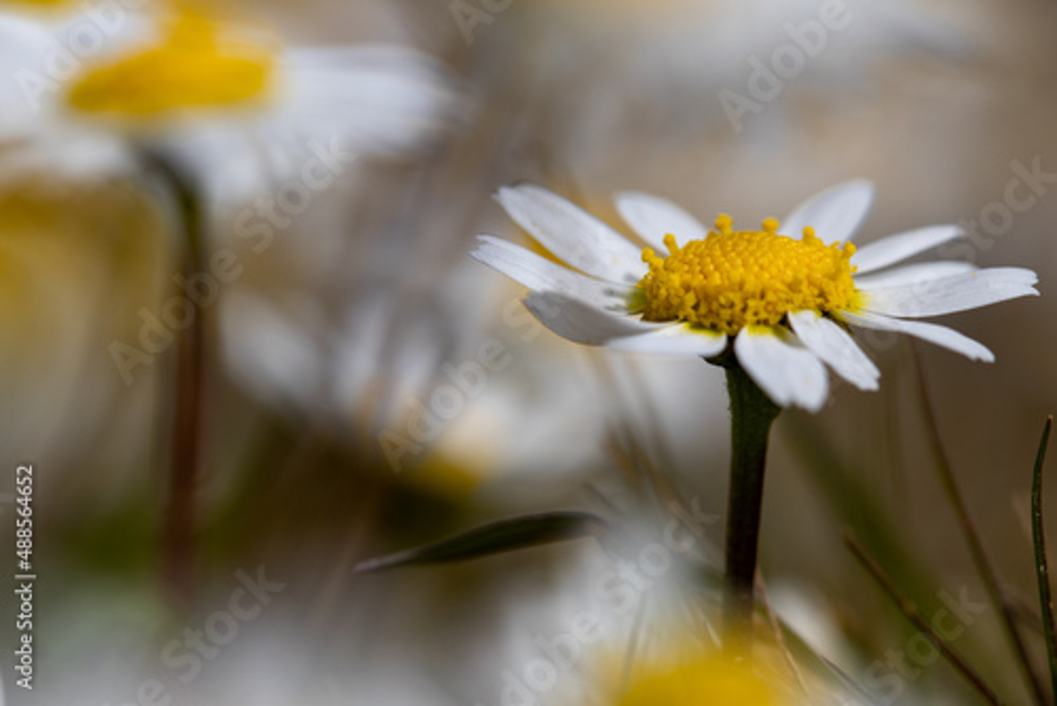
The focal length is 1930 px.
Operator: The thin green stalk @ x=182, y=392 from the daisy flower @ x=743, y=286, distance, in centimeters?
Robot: 4.1
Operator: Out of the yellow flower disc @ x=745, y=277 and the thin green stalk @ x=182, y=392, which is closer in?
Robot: yellow flower disc
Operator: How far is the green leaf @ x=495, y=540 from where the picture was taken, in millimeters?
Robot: 76
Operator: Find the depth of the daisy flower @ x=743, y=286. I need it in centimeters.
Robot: 7.9
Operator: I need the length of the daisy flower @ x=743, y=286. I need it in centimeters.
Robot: 2.3
